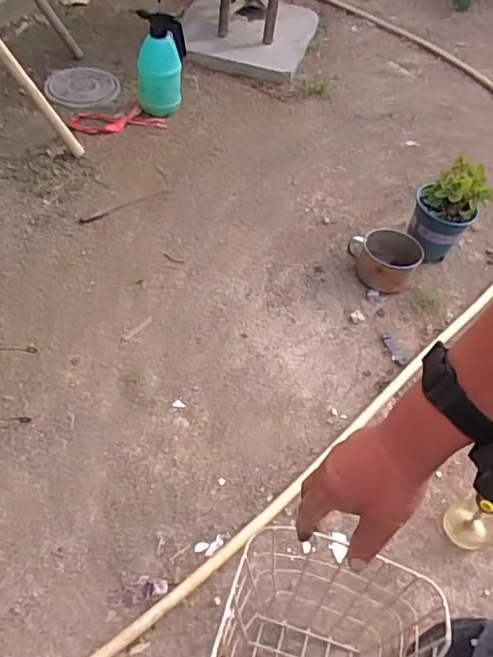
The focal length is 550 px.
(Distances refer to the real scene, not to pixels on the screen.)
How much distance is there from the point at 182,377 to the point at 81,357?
20.7cm

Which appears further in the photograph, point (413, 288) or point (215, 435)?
point (413, 288)

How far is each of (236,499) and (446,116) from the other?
1440mm

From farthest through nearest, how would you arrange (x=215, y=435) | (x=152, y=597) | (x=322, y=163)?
(x=322, y=163) → (x=215, y=435) → (x=152, y=597)

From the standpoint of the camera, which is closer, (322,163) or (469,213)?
(469,213)

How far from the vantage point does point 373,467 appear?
0.41 metres

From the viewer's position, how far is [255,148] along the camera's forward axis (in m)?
1.63

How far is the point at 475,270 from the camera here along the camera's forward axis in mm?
1360

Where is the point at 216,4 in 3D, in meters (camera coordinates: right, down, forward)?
(-0.114, -1.217, 2.090)

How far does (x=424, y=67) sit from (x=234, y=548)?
1776mm

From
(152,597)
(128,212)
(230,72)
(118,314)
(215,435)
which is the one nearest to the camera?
(152,597)

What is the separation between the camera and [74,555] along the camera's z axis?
2.866 feet

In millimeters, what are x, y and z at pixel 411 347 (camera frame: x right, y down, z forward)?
(347, 41, 1172)

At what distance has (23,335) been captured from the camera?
1.11 metres

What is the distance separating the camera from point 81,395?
1060 millimetres

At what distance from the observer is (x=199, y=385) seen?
1.11 m

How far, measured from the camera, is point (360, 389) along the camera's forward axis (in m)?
1.11

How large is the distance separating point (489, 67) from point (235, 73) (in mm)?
932

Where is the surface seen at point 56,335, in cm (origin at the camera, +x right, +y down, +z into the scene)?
(-38.8, 1.4, 112.7)

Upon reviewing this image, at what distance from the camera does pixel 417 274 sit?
4.325 feet

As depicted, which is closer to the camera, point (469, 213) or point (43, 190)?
point (469, 213)

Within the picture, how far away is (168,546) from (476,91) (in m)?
1.78

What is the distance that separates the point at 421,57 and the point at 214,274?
1318 mm
